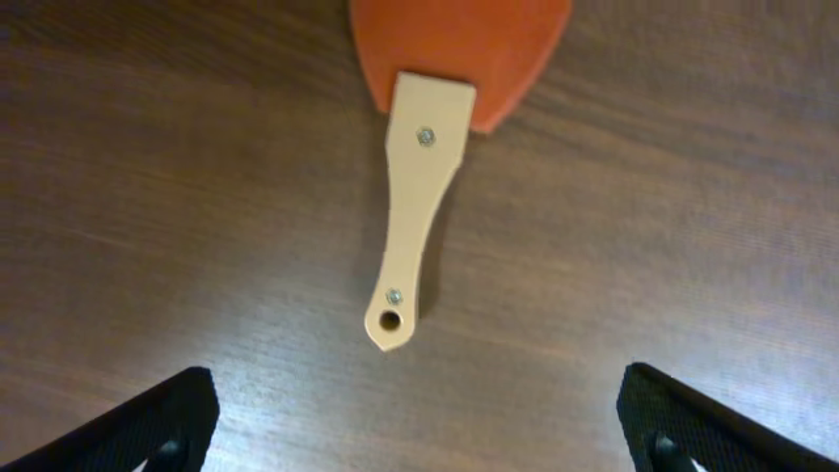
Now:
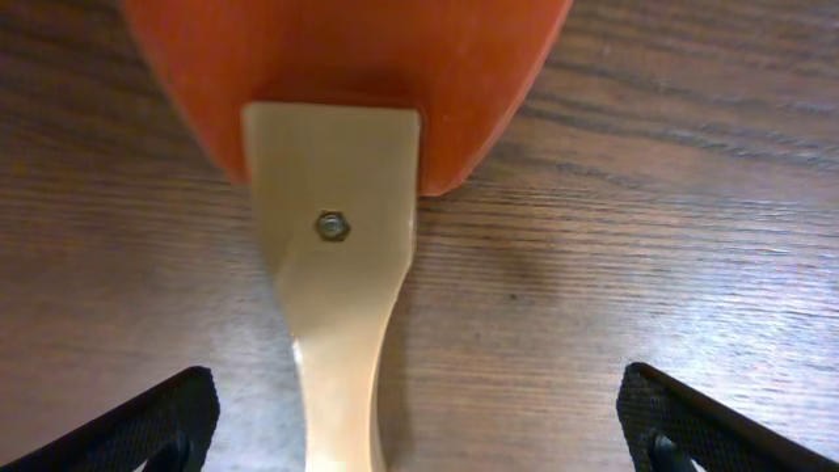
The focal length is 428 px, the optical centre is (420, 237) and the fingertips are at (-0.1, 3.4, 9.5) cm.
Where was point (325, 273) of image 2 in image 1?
[417, 161]
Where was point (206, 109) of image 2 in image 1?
[379, 73]
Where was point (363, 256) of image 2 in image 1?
[438, 154]
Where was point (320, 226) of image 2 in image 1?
[420, 135]
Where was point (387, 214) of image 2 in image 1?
[454, 134]
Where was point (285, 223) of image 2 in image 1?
[404, 131]
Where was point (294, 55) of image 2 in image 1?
[424, 55]
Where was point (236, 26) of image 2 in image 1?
[402, 38]
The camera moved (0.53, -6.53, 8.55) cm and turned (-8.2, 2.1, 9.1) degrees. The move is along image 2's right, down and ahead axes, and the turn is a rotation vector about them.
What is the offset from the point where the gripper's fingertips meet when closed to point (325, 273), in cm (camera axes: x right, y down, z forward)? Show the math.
Match in image 1: (417, 161)
Lens distortion: small
With the camera's turn undone = (417, 161) rotated by (8.2, -2.1, -9.1) degrees = (384, 99)
Shift in y = 99 - 273 = -174 px
Pixels from centre = 99 - 237 = -138 px
Depth = (focal length · move down - pixels from centre · move ahead) / shift = (428 · (-6.53) - (-138) · 8.55) / (-174) = (-2794.84 - (-1179.9)) / (-174) = -1614.94 / (-174) = 9.3 cm
Right of the camera = (x - centre x) · depth / focal length = (325 - 420) · 9.3 / 428 = -2.1 cm
Down from the camera = (y - centre y) · depth / focal length = (273 - 237) · 9.3 / 428 = 0.8 cm
Offset = (right, down, depth) - fingertips = (-2.1, 0.8, 9.3) - (-0.1, 3.4, 9.5) = (-2.0, -2.6, -0.2) cm
If I closed now, would that point be between the fingertips? no
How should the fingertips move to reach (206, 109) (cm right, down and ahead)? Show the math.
Match in image 1: (379, 73)
Lens distortion: small
With the camera's turn undone = (379, 73) rotated by (8.2, -2.1, -9.1) degrees = (327, 8)
Shift in x = 327 - 206 = 121 px
Pixels from centre = 327 - 420 = -93 px
Depth = (focal length · move right - pixels from centre · move ahead) / shift = (428 · 0.53 - (-93) · 8.55) / 121 = (226.84 - (-795.15)) / 121 = 1021.99 / 121 = 8.4 cm
Right of the camera = (x - centre x) · depth / focal length = (206 - 420) · 8.4 / 428 = -4.2 cm
Down from the camera = (y - centre y) · depth / focal length = (109 - 237) · 8.4 / 428 = -2.5 cm
Offset = (right, down, depth) - fingertips = (-4.2, -2.5, 8.4) - (-0.1, 3.4, 9.5) = (-4.1, -5.9, -1.1) cm
If I closed now, would that point be between the fingertips? no
